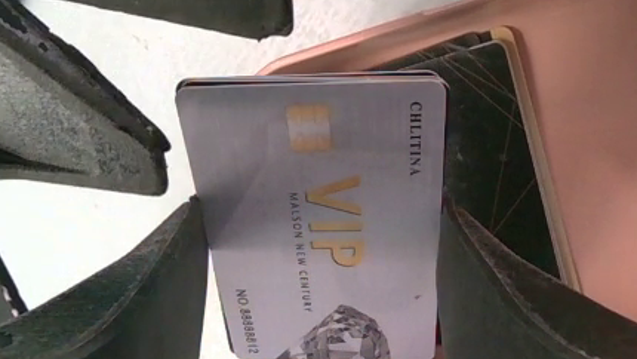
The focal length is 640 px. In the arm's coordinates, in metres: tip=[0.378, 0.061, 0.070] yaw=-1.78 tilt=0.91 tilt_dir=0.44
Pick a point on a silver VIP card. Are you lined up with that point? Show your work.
Silver VIP card: at (314, 150)
Going straight down, the gripper lands at: (324, 219)
Error right in the picture ≈ 0.006 m
Error up in the picture ≈ 0.019 m
Picture right, in the arm's axes = (cos(yaw), sin(yaw)) = (cos(-1.78), sin(-1.78)) = (-0.208, -0.978)
Picture up, in the arm's axes = (-sin(yaw), cos(yaw)) = (0.978, -0.208)
Move = error right · picture right + error up · picture up = 0.006 · (-0.208, -0.978) + 0.019 · (0.978, -0.208) = (0.017, -0.010) m
Goal = tip + move = (0.378, 0.061) + (0.017, -0.010) = (0.395, 0.051) m
Distance to move = √(0.017² + (-0.010)²) = 0.01972 m
Lined up (within 0.02 m)? 0.01972 < 0.02, so yes
